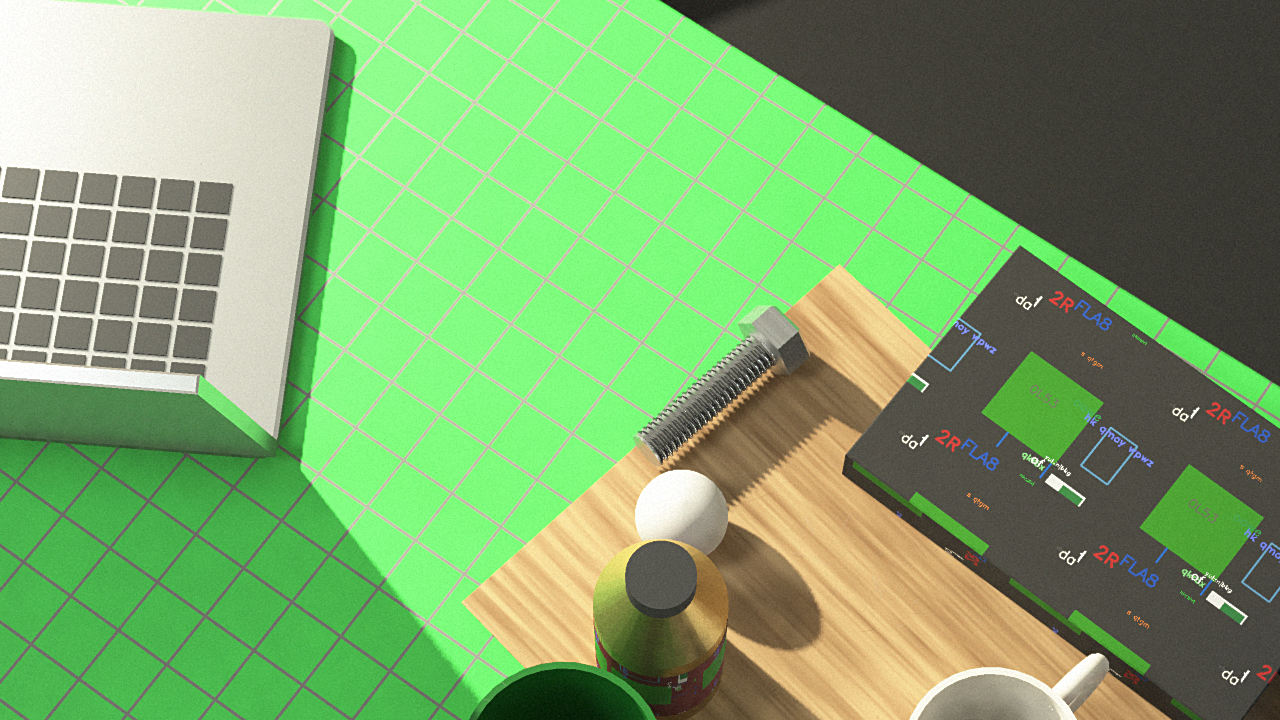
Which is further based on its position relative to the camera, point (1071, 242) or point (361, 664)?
point (1071, 242)

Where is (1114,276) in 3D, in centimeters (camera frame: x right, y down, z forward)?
(36.7, -6.5, 222.6)

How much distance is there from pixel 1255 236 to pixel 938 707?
3.493ft

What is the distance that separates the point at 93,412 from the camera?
1.232 m

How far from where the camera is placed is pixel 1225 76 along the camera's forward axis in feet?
7.516

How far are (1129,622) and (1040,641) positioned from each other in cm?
4.6

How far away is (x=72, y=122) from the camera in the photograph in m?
1.412

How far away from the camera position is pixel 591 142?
142.0cm

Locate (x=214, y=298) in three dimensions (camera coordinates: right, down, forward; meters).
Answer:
(-0.203, -0.029, 1.375)

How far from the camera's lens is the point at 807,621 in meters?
1.326

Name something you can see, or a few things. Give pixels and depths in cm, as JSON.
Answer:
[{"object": "bolt", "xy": [726, 381], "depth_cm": 134.4}]

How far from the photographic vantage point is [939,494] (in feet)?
4.328

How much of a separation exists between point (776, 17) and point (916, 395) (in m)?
1.018

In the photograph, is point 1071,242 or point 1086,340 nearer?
point 1086,340

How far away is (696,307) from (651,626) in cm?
22.6

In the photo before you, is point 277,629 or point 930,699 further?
point 277,629

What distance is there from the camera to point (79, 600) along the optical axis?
4.371 feet

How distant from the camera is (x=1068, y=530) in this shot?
1.313m
